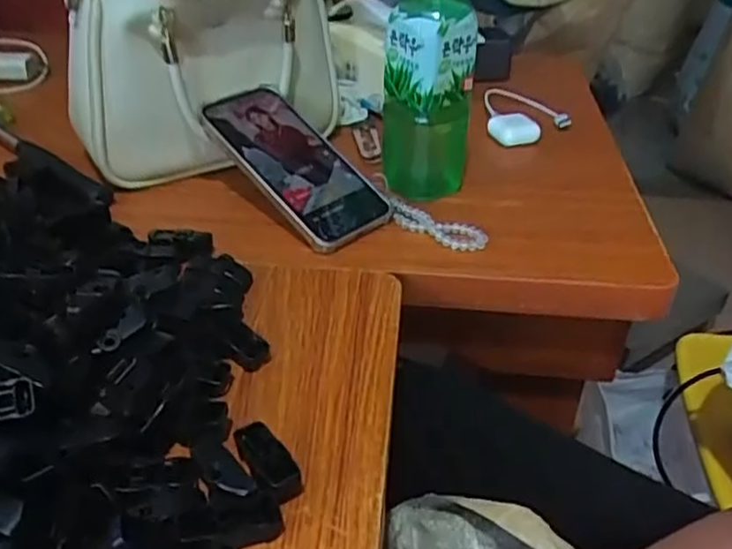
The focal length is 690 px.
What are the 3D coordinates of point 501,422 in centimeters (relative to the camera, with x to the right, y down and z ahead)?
(9.9, 10.8, 50.5)

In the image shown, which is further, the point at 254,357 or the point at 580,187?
the point at 580,187

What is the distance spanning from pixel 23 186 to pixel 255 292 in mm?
208

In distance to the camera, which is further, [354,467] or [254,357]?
[254,357]

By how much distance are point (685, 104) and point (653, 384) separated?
1.05 metres

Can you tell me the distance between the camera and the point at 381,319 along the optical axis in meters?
0.46

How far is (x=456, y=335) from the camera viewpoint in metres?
0.55

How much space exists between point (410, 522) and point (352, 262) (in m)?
0.19

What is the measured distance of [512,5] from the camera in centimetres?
108.3

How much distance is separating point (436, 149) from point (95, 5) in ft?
0.95

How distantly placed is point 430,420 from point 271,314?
142 millimetres

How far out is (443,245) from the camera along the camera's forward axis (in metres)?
0.53

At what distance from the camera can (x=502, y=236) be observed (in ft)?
1.78

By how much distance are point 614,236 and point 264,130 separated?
296 mm

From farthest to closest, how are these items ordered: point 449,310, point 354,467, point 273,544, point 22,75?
point 22,75, point 449,310, point 354,467, point 273,544

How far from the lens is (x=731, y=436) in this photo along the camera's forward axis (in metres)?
0.76

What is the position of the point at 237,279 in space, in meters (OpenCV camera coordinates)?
(-0.089, 0.003, 0.475)

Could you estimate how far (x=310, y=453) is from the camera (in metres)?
0.37

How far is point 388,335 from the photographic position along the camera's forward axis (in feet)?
1.47

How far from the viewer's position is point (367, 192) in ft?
1.83

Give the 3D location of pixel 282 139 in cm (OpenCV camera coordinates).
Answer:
(-6.9, -11.1, 56.7)

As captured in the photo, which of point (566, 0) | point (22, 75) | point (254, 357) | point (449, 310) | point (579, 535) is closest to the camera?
point (254, 357)

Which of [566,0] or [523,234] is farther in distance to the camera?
[566,0]
